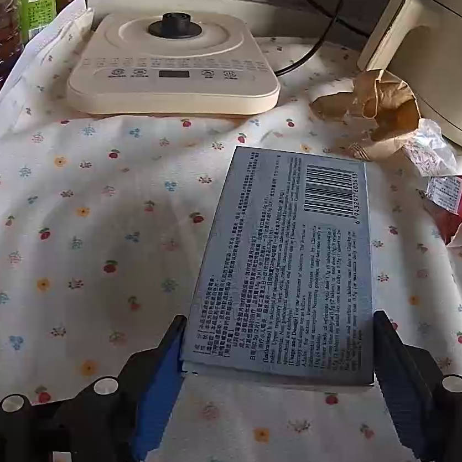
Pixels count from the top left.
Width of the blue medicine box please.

60 mm.

